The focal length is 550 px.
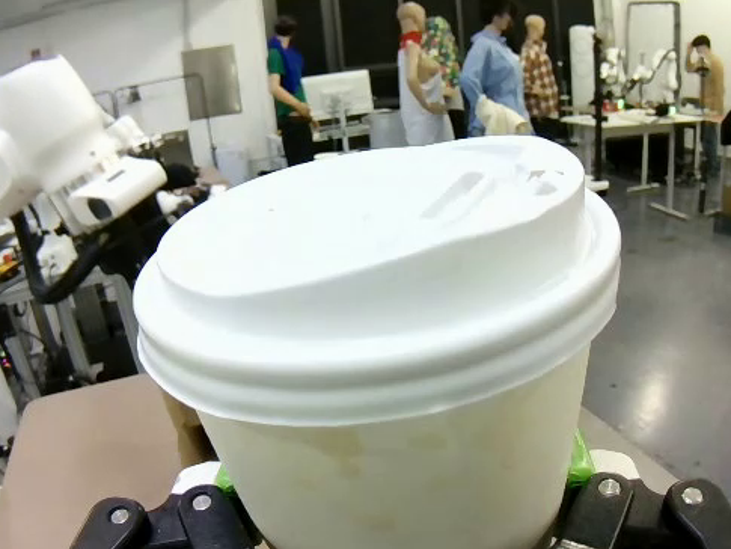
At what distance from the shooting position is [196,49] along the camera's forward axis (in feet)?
18.964

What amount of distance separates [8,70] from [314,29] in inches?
144.08

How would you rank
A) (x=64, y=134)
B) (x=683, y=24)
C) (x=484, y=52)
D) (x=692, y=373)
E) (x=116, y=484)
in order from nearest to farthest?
(x=64, y=134) < (x=116, y=484) < (x=692, y=373) < (x=484, y=52) < (x=683, y=24)

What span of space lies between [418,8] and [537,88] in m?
1.672

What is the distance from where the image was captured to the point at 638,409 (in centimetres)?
205.4

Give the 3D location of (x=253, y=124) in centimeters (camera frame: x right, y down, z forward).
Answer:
(-132.4, -177.4, 625.1)

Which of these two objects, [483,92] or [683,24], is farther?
[683,24]

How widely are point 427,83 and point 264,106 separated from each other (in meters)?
3.686

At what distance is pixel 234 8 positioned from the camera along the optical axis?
227.98 inches

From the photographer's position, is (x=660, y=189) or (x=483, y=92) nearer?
(x=483, y=92)

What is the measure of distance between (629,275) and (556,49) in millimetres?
4722

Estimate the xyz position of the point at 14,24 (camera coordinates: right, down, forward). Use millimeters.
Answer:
(-4013, -2831, 4876)

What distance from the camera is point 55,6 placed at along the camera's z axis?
197.23 inches

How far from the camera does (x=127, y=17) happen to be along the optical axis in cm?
538.4

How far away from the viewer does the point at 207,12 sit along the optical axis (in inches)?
224.63

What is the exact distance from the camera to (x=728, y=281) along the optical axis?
3014 mm

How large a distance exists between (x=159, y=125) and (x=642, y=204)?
5237 mm

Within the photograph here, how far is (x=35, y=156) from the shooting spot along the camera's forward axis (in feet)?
1.419

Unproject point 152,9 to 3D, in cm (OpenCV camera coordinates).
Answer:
(-244.6, -302.5, 546.2)

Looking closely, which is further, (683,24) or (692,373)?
(683,24)

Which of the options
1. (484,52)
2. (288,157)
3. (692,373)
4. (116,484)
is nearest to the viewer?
(116,484)

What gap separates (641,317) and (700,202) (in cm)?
229.0

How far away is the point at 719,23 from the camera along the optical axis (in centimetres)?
498.1
